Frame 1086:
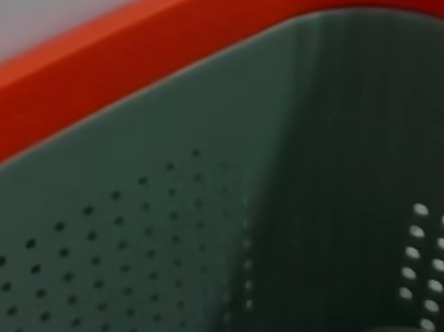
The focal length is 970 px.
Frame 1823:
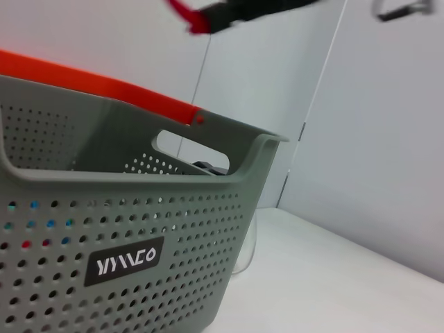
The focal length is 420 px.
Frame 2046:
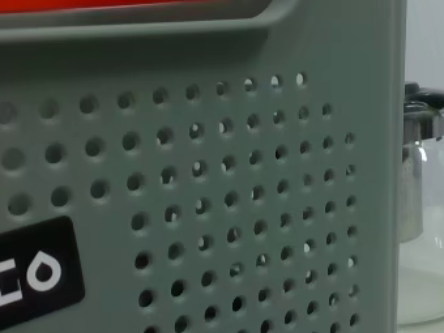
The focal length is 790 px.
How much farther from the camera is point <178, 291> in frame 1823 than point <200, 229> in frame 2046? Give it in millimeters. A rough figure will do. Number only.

104

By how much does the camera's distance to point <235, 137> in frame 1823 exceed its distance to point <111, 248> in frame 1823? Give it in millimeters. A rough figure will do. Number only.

188

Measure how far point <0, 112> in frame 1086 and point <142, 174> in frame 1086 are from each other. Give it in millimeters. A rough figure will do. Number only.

60

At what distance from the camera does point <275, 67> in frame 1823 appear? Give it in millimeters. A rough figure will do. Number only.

790

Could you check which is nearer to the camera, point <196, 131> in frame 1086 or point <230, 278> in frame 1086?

point <196, 131> in frame 1086

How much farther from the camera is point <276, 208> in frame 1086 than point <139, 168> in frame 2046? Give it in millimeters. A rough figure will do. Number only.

145

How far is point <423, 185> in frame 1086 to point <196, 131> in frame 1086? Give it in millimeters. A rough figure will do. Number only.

85

